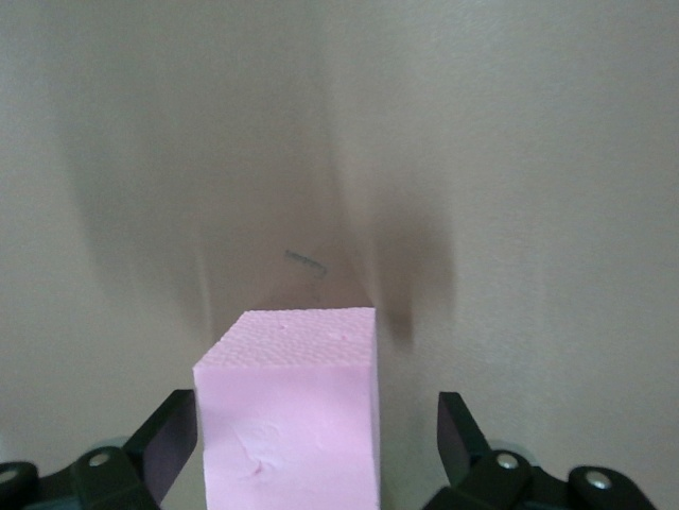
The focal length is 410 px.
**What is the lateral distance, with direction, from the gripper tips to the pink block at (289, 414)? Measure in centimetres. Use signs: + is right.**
-0.6

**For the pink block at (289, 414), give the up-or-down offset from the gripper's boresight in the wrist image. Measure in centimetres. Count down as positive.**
-1.8

